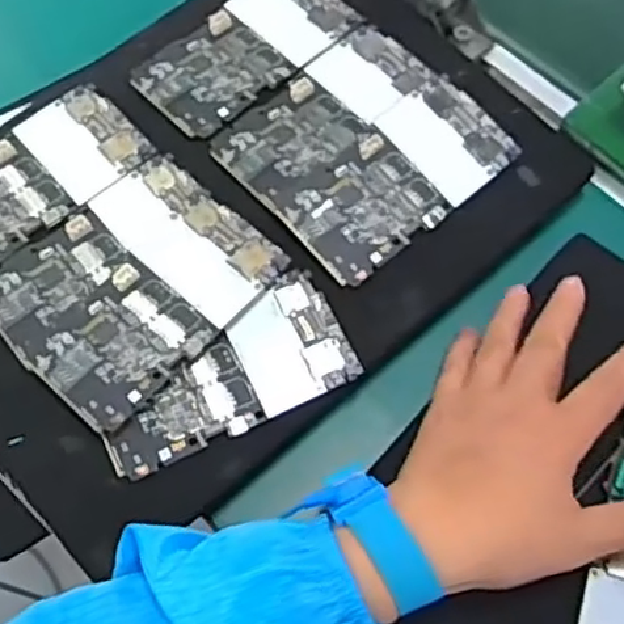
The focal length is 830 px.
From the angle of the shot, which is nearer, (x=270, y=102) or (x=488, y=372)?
(x=488, y=372)

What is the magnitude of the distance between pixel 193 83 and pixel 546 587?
1.099 feet

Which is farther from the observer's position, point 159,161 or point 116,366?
point 159,161

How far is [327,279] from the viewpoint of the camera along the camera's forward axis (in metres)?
0.44

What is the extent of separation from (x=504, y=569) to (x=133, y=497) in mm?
175

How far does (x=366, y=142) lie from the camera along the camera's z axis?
46.4cm

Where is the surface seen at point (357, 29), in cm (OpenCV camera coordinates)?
(2.7, -16.9, 51.0)

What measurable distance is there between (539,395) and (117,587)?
213 millimetres

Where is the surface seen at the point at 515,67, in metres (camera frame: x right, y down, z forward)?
(0.131, -0.157, 0.551)

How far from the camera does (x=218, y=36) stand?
506 mm

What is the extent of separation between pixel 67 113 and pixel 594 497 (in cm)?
35.7

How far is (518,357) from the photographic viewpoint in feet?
1.35

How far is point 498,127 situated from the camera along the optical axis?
0.48 meters

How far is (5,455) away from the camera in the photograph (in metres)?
0.40

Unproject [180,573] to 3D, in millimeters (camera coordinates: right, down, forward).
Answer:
(-55, 109, 338)

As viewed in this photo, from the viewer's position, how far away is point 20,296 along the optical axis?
1.419 ft

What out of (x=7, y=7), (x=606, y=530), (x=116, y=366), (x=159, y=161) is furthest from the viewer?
(x=7, y=7)

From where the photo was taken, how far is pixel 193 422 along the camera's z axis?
0.41 meters

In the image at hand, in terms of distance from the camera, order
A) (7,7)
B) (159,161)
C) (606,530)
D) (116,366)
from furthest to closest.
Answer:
(7,7)
(159,161)
(116,366)
(606,530)

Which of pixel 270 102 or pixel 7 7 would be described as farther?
pixel 7 7

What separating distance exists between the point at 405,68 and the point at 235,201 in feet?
0.44

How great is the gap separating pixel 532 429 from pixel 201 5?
1.053 feet

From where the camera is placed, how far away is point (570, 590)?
0.39 metres
